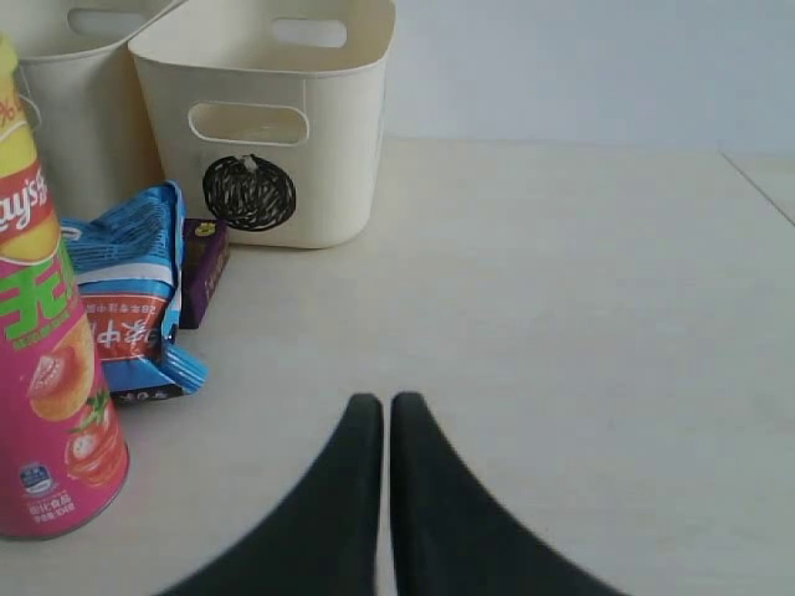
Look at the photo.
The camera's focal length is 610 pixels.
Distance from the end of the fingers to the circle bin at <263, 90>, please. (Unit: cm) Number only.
31.7
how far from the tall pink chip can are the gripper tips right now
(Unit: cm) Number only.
19.9
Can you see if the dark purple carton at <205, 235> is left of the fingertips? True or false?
true
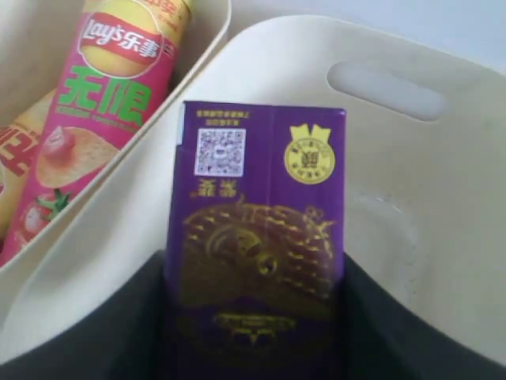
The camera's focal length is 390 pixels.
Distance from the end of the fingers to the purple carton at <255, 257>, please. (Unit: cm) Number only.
2.9
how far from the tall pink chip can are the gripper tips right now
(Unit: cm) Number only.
16.4
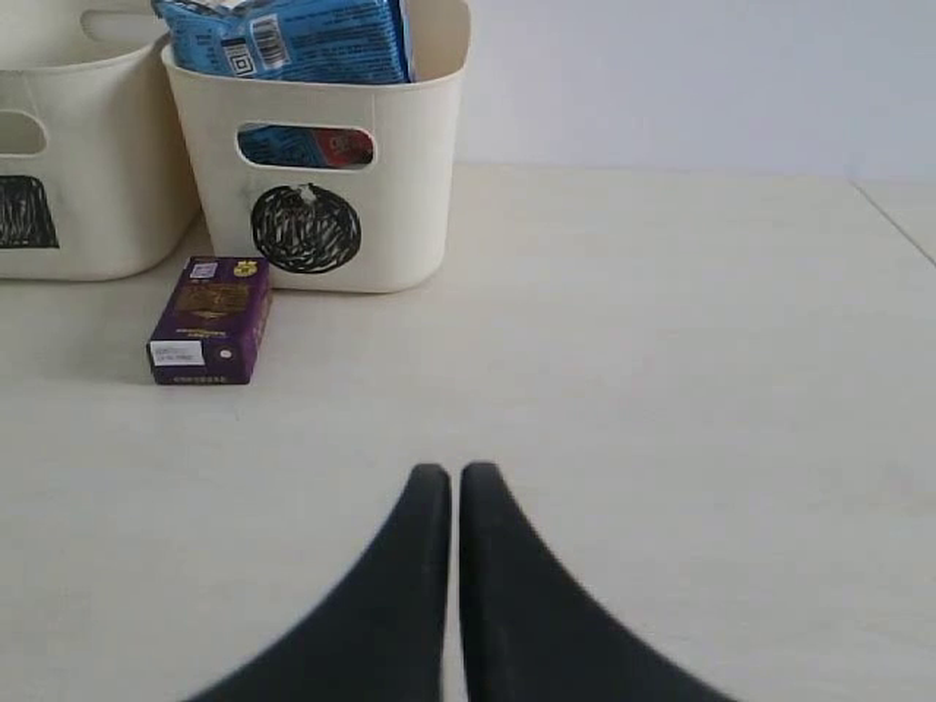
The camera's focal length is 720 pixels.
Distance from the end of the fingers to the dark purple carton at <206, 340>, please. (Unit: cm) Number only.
29.8
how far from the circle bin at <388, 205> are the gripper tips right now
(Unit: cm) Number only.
33.1
